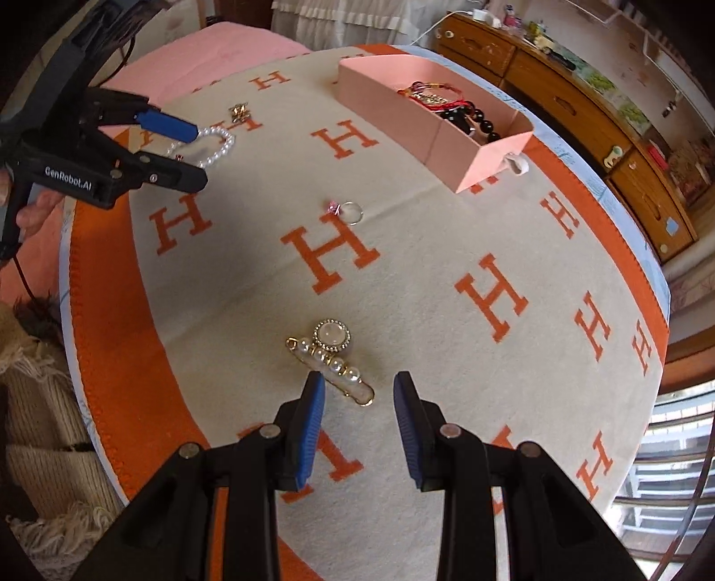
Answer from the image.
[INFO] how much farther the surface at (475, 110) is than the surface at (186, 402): 0.08 metres
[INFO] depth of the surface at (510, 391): 0.14 metres
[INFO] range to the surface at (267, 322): 0.14 metres
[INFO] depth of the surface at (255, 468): 0.06 metres
